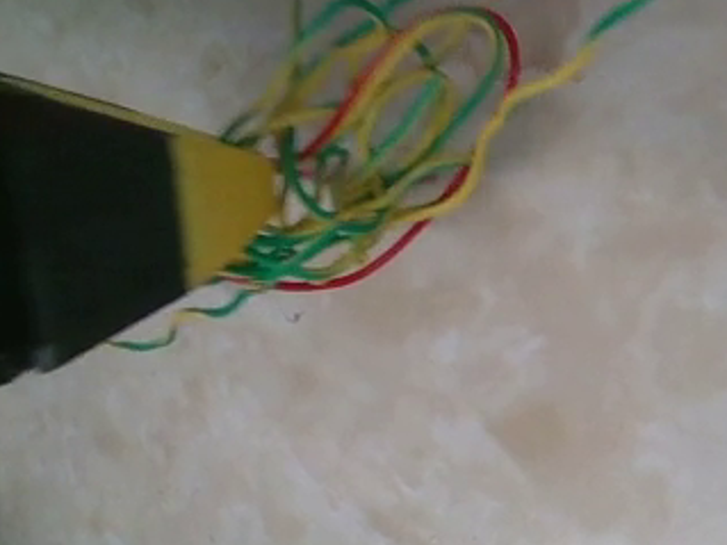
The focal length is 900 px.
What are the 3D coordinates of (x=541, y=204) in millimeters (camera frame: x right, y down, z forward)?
(51, -20, 253)

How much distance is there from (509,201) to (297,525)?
0.458ft

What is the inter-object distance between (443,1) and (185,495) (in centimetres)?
21.3

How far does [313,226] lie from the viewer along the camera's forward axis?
238 millimetres

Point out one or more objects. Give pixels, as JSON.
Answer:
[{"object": "cables", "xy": [379, 147]}]

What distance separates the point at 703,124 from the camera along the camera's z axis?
8.63 inches

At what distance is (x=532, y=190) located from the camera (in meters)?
0.255

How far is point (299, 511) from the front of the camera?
12.51 inches

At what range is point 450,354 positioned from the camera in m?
0.274

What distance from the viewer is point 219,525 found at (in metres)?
0.349

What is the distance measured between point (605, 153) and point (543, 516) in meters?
0.103

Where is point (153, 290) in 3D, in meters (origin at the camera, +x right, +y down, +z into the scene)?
(-0.045, 0.004, 0.204)

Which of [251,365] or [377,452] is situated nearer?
[377,452]

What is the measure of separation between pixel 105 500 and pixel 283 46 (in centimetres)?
21.0

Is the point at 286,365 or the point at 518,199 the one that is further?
the point at 286,365

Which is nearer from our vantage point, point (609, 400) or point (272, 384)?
point (609, 400)

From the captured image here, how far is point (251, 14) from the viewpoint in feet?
1.145

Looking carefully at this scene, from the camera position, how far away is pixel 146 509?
383mm
